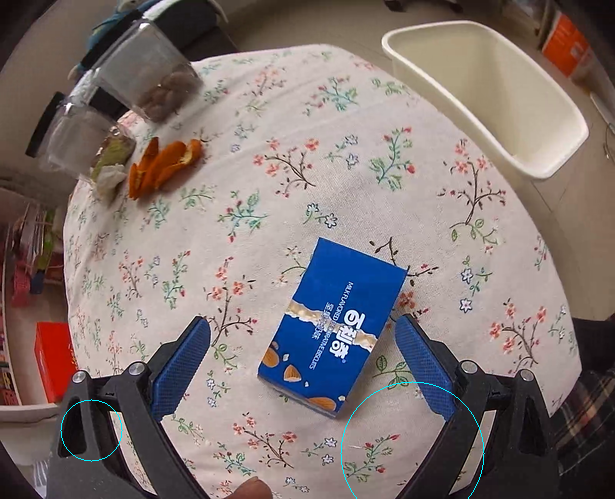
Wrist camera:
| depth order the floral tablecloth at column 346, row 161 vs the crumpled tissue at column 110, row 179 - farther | crumpled tissue |
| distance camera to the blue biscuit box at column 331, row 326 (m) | 0.123 |
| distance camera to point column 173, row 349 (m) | 0.080 |
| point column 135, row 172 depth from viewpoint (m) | 0.198 |
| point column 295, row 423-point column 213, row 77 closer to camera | point column 295, row 423 |
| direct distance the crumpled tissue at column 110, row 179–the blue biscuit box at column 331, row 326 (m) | 0.306 |
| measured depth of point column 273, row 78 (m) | 0.194 |
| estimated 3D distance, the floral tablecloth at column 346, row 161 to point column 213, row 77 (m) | 0.227 |
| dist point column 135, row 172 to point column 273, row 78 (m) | 0.177 |
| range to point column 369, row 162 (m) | 0.151 |
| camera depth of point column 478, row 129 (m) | 0.127 |
